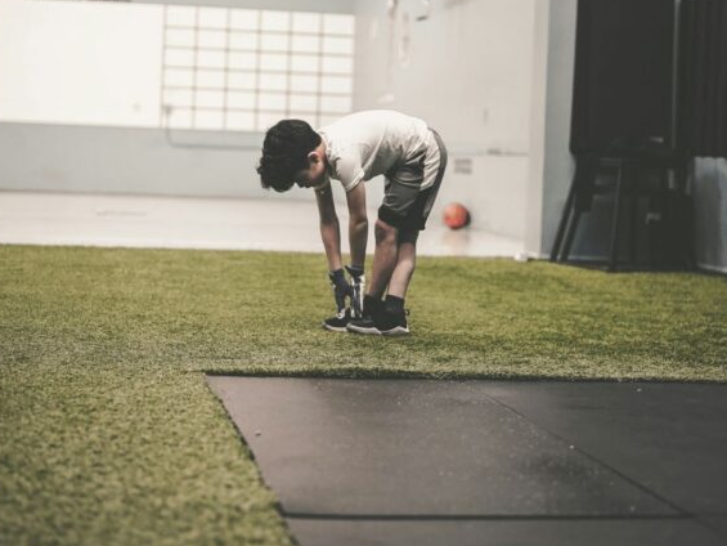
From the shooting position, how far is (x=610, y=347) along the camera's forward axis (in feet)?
11.5

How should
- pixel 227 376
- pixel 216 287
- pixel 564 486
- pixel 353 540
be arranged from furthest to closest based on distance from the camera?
1. pixel 216 287
2. pixel 227 376
3. pixel 564 486
4. pixel 353 540

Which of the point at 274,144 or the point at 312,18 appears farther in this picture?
the point at 312,18

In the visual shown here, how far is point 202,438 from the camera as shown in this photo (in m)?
2.14

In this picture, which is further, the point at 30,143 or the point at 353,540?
the point at 30,143

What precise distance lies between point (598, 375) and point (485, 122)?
5.94 metres

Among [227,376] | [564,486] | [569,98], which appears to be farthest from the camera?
[569,98]

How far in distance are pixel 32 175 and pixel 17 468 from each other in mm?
11126

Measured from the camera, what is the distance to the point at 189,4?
1274 cm

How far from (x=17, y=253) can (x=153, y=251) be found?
2.28 ft

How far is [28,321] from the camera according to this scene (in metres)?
3.49

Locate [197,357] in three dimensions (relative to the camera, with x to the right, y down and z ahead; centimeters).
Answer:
(-43, 22, 302)

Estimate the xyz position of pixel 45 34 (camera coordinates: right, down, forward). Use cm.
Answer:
(-341, -256, 1240)

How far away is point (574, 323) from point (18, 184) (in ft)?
31.7

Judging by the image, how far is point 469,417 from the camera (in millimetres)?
2466

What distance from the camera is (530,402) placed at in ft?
8.73

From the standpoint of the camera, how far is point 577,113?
19.8ft

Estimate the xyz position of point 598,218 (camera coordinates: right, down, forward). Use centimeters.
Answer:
(130, -30, 638)

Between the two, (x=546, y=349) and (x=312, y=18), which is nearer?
(x=546, y=349)

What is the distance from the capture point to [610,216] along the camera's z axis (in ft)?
21.0

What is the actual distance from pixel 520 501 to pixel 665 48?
4694 mm

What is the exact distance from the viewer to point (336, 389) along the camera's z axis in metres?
2.70

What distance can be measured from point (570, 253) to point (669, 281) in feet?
3.33
